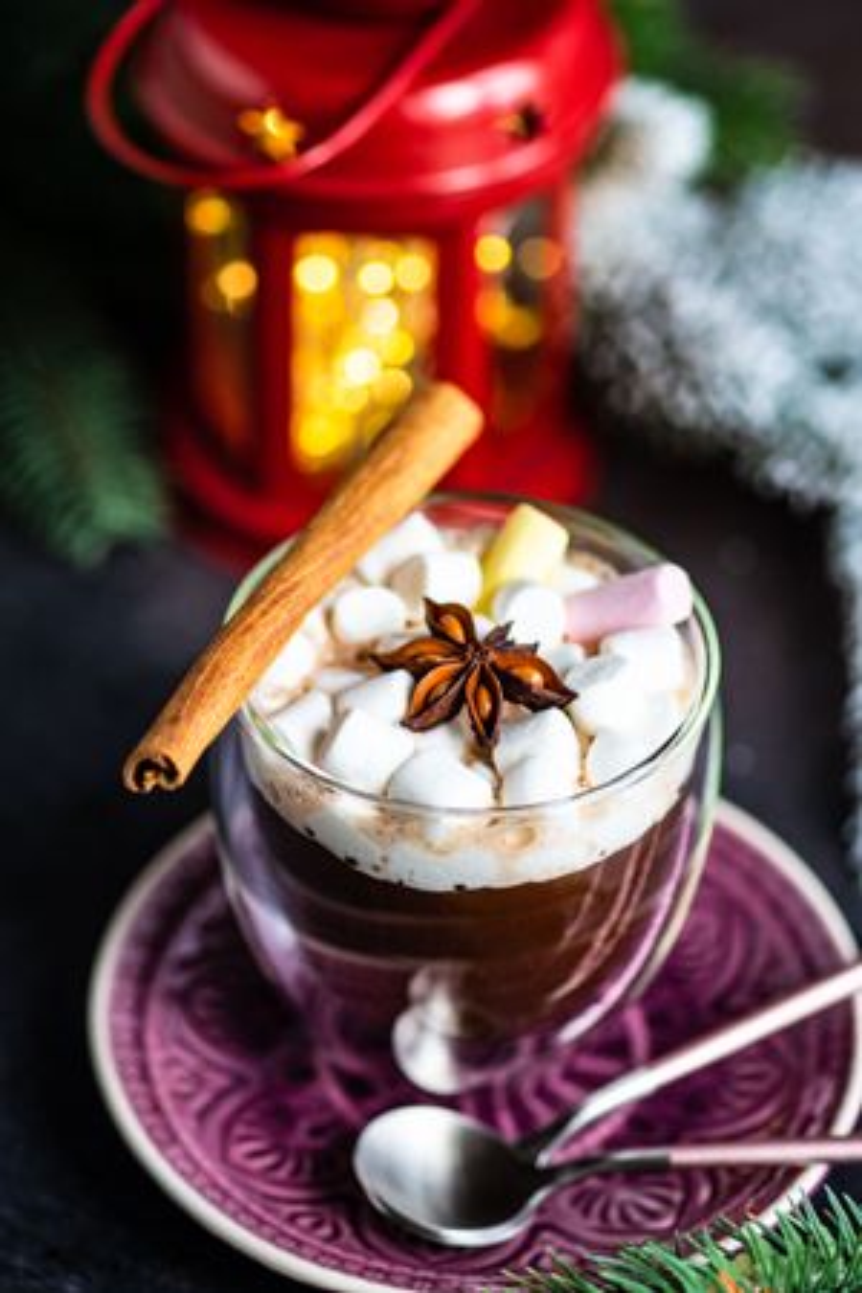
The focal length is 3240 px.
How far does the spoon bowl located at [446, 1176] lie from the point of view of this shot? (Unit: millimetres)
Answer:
~554 millimetres.
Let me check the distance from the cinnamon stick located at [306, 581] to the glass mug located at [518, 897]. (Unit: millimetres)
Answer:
~64 millimetres.
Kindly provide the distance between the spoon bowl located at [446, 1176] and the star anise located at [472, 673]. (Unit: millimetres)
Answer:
~89 millimetres.
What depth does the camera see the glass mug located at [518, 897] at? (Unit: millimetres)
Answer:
~537 millimetres.
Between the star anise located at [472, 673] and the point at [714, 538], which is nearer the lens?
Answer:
The star anise located at [472, 673].
